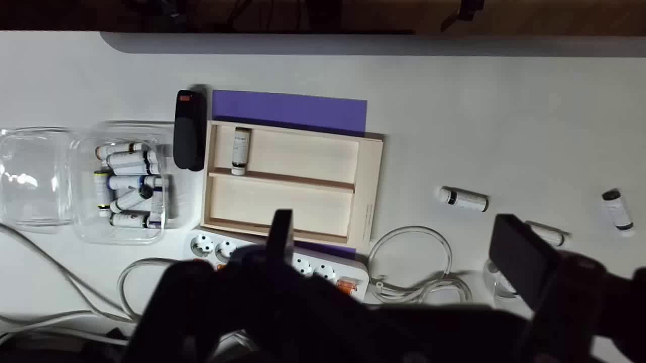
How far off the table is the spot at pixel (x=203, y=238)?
It's 2.4 cm up.
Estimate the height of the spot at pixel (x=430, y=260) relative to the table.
It's 0.0 cm up.
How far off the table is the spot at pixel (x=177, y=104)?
It's 3.1 cm up.
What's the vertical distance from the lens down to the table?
The camera is at 62.5 cm.
